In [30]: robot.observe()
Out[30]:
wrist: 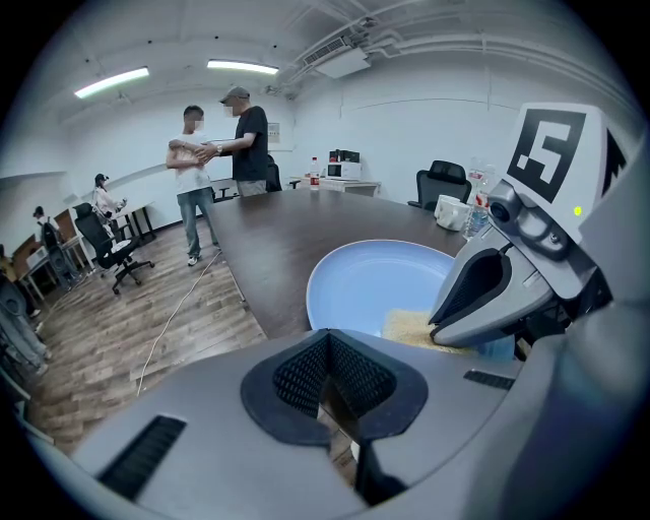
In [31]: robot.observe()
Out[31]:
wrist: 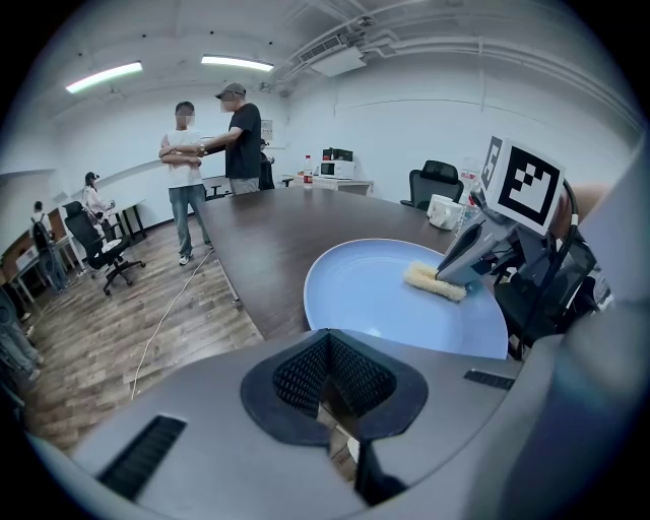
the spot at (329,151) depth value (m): 2.282
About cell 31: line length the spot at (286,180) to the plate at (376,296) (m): 2.605
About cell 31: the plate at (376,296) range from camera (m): 0.193
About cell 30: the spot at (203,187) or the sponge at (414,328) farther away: spot at (203,187)
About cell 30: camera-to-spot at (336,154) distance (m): 2.277
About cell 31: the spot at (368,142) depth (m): 2.526
